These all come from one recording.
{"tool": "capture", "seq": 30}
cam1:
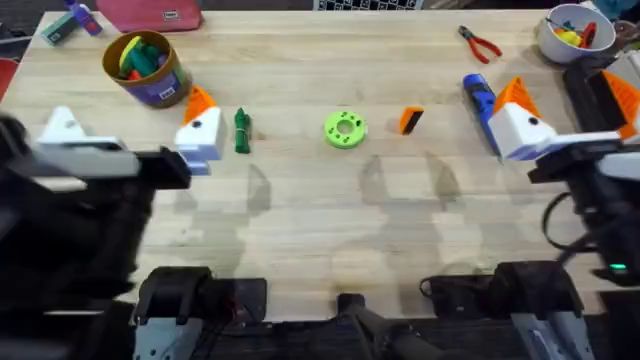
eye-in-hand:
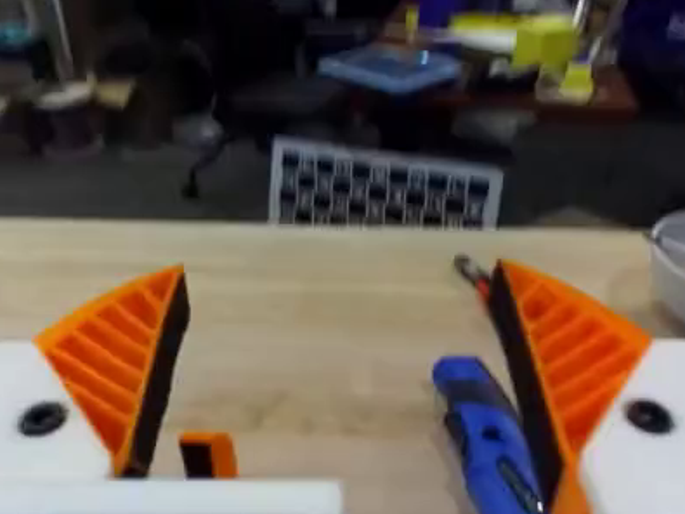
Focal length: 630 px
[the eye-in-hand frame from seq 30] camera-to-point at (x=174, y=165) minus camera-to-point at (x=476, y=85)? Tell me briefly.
About 1.57 m.
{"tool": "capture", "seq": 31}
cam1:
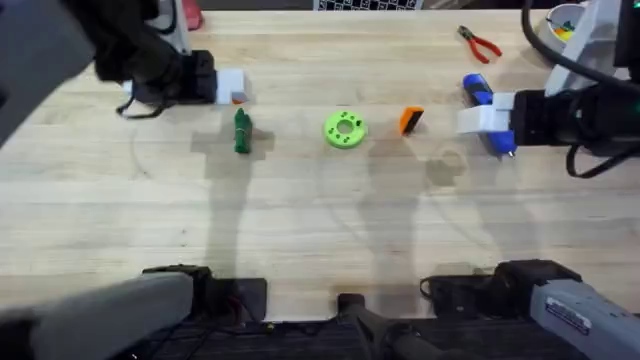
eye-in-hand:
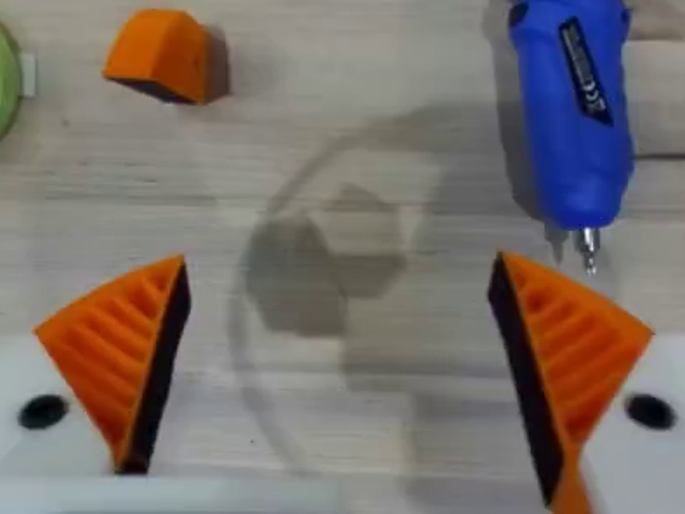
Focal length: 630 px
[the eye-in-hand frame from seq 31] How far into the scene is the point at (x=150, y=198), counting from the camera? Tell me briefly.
Estimated at 0.34 m.
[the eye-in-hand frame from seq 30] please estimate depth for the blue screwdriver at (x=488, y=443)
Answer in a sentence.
The blue screwdriver at (x=488, y=443) sits about 0.42 m away.
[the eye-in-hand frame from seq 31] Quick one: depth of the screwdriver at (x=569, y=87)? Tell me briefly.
Roughly 0.29 m from the viewpoint.
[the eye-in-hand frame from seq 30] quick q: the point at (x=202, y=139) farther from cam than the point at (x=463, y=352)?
Yep
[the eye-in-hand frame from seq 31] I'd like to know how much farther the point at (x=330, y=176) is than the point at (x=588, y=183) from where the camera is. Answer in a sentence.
It's 0.05 m farther away.
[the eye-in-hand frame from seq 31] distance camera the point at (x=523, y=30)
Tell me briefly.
0.30 m.
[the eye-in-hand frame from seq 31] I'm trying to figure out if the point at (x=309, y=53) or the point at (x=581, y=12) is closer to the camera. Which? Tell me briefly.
The point at (x=581, y=12), I think.
